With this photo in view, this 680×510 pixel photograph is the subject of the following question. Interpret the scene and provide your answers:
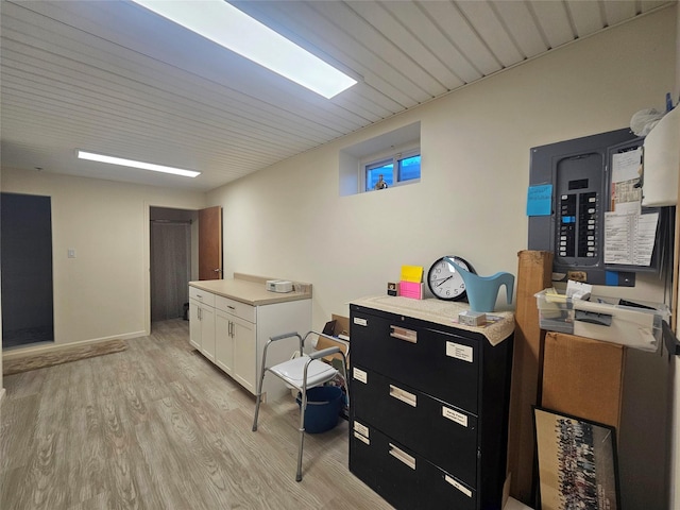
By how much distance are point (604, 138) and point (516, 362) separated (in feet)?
3.72

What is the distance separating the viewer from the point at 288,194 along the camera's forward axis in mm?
3170

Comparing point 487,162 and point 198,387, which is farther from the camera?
point 198,387

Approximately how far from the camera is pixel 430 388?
1.34 metres

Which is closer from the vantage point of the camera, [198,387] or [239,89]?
[239,89]

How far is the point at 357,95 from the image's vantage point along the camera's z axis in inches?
71.2

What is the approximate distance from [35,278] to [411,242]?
19.1 feet

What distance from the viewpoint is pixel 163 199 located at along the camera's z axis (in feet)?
14.9

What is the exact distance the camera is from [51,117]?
2.07 meters

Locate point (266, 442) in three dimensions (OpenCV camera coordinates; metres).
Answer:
(-0.53, 1.34, 1.98)

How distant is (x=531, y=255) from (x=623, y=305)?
1.20 feet

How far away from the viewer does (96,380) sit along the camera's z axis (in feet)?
9.46

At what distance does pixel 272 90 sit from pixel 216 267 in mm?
3420

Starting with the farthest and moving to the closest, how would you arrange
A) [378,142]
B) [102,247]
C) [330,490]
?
1. [102,247]
2. [378,142]
3. [330,490]

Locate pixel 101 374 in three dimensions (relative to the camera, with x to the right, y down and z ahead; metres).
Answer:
(-2.61, 1.31, 3.03)

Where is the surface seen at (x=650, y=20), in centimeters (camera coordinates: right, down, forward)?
(133, -100, 118)

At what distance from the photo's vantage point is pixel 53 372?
3061 mm

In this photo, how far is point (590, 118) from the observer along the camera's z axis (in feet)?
4.36

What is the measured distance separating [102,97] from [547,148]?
2688mm

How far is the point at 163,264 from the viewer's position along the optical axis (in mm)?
5270

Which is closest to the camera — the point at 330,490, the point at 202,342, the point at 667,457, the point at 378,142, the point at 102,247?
the point at 667,457

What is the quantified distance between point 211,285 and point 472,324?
126 inches

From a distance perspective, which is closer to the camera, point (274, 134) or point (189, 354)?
point (274, 134)
